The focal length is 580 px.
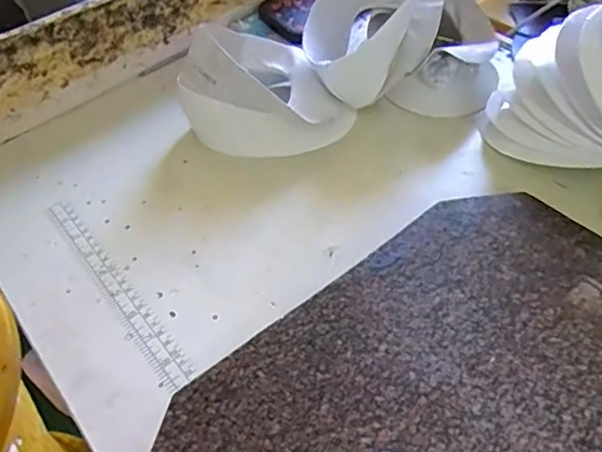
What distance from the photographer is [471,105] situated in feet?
1.769

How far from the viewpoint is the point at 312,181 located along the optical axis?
0.495m

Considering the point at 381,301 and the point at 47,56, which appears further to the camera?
the point at 47,56

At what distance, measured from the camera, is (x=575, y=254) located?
0.390 metres

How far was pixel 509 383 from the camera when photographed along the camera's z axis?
0.335 meters

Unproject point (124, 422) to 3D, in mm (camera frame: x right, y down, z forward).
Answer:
(-109, 121, 358)

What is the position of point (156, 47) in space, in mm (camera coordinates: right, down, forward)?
(-157, -194, 629)

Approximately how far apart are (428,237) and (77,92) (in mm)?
397

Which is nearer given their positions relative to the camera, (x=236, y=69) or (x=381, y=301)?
(x=381, y=301)

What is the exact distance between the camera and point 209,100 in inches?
19.87

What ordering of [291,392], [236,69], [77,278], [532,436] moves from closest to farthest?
[532,436] < [291,392] < [77,278] < [236,69]

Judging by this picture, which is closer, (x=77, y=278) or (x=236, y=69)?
(x=77, y=278)

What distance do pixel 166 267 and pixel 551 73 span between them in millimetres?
320

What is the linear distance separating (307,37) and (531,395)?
1.228ft

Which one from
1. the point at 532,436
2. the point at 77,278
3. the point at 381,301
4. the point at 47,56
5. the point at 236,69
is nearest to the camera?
the point at 532,436

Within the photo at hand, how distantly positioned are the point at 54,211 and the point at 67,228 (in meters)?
0.027

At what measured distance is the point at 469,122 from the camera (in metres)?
0.529

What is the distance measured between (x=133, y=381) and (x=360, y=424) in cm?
15.2

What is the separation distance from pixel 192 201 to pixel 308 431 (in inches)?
9.09

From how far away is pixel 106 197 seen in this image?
509 millimetres

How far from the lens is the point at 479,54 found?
0.519 meters

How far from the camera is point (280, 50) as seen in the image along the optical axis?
556 mm

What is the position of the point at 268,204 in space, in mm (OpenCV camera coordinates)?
(-27, -18, 478)
